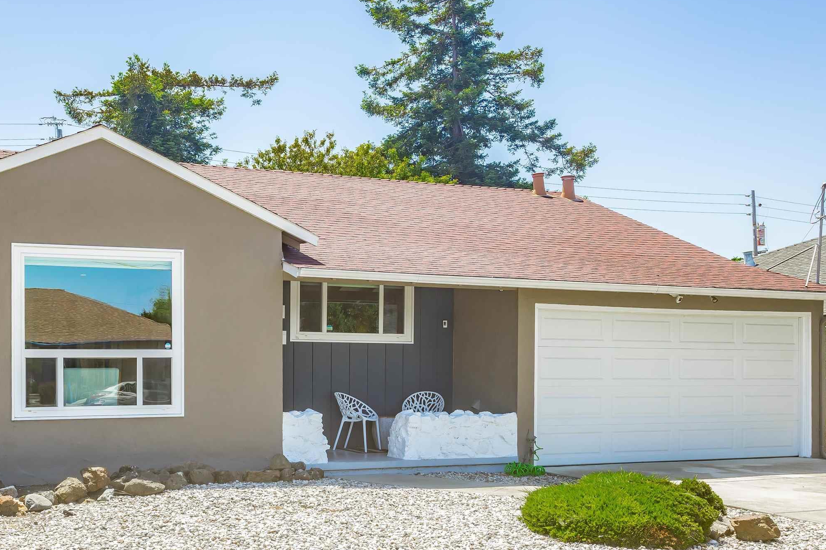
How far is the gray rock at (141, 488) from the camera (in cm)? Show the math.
Endpoints: (123, 487), (165, 487)
Actual size ≈ 40.2 cm
Size in the image = 165 - 123 = 42 px
Focal length ≈ 900 px
Depth = focal length × actual size / size in the image = 900 × 40.2 / 42 = 861.4 cm
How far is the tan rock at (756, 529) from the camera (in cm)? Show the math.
Endpoints: (733, 528), (779, 528)
Actual size ≈ 36.2 cm
Size in the image = 779 - 733 = 46 px
Depth = focal length × actual size / size in the image = 900 × 36.2 / 46 = 708.3 cm
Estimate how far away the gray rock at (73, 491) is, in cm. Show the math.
Endpoints: (53, 492), (87, 492)
Actual size ≈ 31.7 cm
Size in the image = 87 - 53 = 34 px
Depth = focal length × actual size / size in the image = 900 × 31.7 / 34 = 839.1 cm
